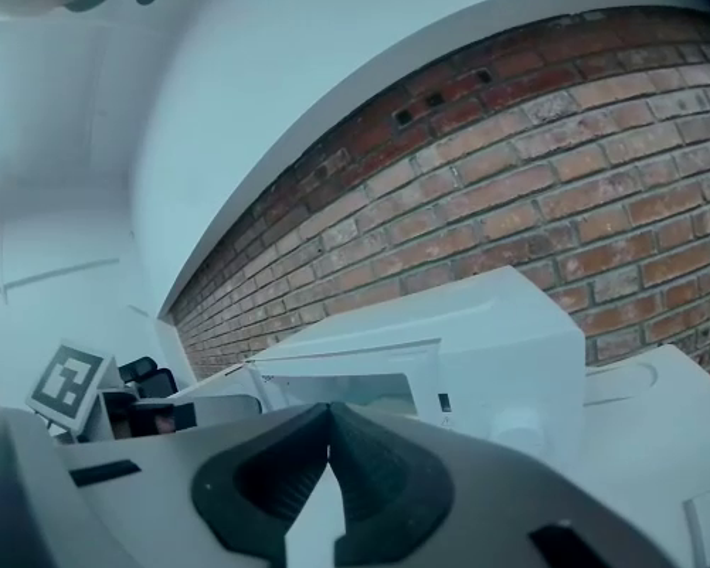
- dist the microwave at (476, 353) to the surface at (346, 199)?
- 18.6 inches
- The surface at (448, 225) is how far from the surface at (183, 248)?
- 39.5 inches
- Distance of the surface at (347, 189) from camera < 30 inches?
- yes
- Estimate the true distance between the surface at (319, 257) and the surface at (347, 189).
- 7.7 inches
- So how much further back is the surface at (160, 376) than the surface at (183, 248), then?
- 17.4 inches
- How much farther than the microwave at (476, 353) is the surface at (319, 257) from the camera?
- 18.1 inches
- Check whether the distance from the camera to the surface at (346, 199) is below 46 inches.
- yes
- Please report the distance between the lens and the surface at (449, 349).
- 5.6 inches
